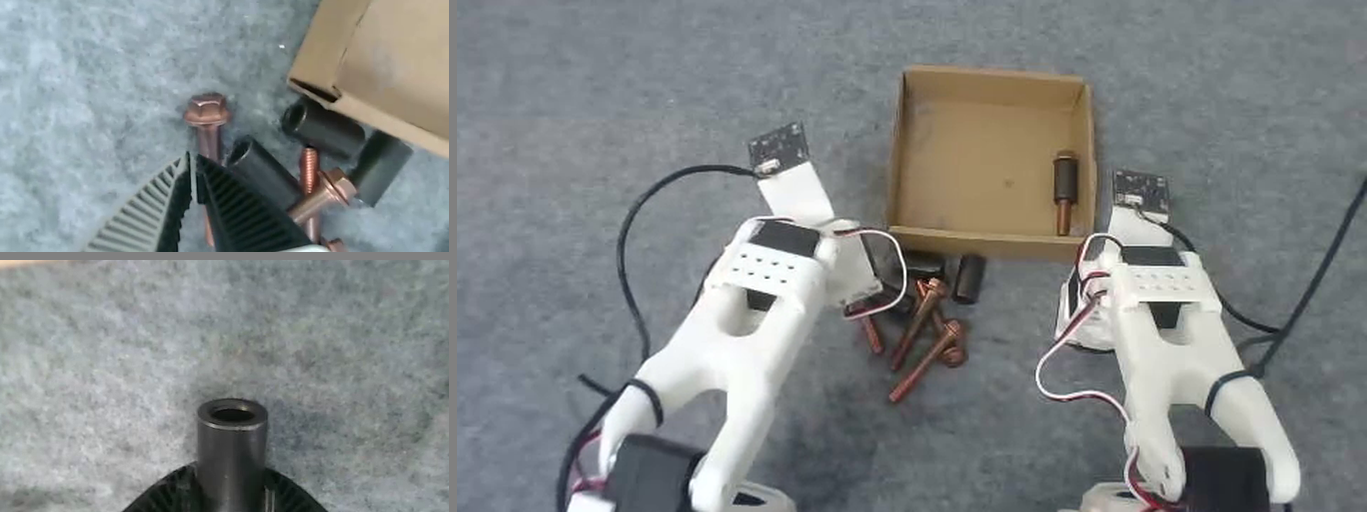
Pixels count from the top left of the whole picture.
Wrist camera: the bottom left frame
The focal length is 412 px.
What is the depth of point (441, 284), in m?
0.10
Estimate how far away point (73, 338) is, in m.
0.11
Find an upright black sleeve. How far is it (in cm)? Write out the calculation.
Position in the image: (231, 458)
Edge pixels: (195, 466), (264, 469)
Size in pixels = sqrt((264 - 195)**2 + (469 - 466)**2) = 69 px
Actual size ~ 1.8 cm
Distance = focal length * actual size / size in pixels = 412 * 1.8 / 69 = 10.7 cm
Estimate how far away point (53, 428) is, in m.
0.12
